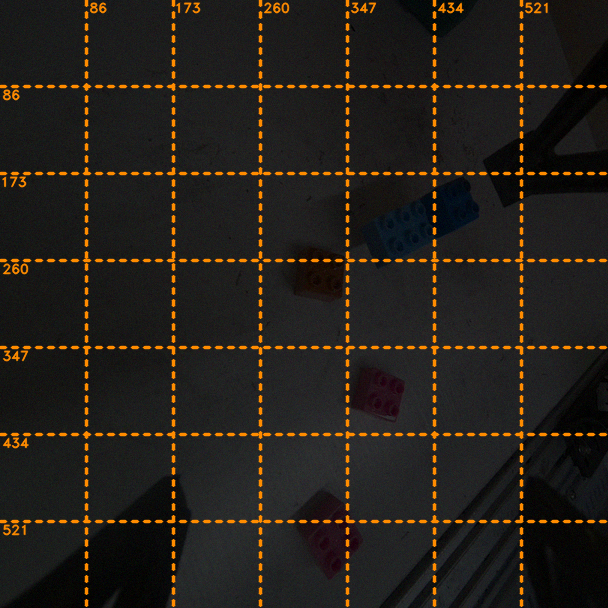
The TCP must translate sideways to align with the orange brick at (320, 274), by twenty-three millimetres to the left.
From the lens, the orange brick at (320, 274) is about two hundred forty-three millimetres away.
